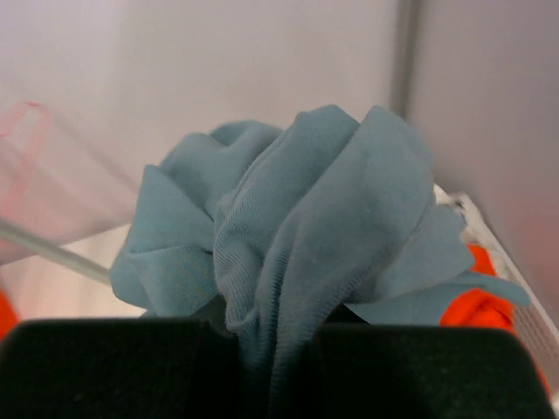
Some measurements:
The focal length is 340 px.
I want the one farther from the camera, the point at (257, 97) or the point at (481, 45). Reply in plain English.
The farther one is the point at (257, 97).
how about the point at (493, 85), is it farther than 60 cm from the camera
nope
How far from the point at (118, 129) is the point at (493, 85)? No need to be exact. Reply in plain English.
It's about 61 cm.
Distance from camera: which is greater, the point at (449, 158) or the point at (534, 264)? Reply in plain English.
The point at (449, 158) is deeper.
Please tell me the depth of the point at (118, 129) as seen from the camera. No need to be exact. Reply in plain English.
It's roughly 63 cm from the lens.
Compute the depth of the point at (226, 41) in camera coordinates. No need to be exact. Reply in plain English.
Roughly 54 cm.
